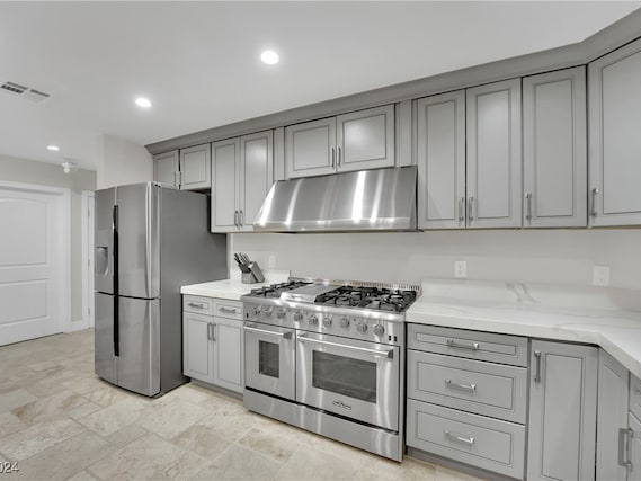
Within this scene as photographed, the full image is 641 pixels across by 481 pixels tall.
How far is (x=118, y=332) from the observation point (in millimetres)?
2854

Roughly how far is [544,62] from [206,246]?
10.1 feet

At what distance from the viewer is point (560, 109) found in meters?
1.86

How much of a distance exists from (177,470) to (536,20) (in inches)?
127

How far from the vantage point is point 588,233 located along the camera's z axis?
6.78ft

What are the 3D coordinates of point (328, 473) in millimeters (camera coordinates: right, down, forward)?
(45, 1409, 1848)

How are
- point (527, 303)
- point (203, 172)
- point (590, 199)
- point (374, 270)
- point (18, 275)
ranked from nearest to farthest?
1. point (590, 199)
2. point (527, 303)
3. point (374, 270)
4. point (203, 172)
5. point (18, 275)

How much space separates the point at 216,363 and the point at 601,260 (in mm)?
3011

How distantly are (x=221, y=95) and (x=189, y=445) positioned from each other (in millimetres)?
2564

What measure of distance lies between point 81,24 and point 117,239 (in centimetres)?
181

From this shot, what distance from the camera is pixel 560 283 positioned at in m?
2.13

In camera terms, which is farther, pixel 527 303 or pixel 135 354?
pixel 135 354

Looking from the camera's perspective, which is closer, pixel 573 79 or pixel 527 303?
pixel 573 79

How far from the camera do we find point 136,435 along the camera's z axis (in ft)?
7.18

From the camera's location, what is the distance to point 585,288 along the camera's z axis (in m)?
2.06

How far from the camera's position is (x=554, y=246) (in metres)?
2.15

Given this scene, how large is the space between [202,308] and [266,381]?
92 centimetres

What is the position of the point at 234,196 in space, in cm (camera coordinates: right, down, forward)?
(-86, -44, 303)

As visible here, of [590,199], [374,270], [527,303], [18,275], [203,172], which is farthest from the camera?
[18,275]

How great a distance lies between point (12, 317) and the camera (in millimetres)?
4050

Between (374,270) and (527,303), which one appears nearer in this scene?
(527,303)

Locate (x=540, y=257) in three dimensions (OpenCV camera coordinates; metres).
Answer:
(1.55, 0.12, 2.19)

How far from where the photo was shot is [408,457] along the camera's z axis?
199cm
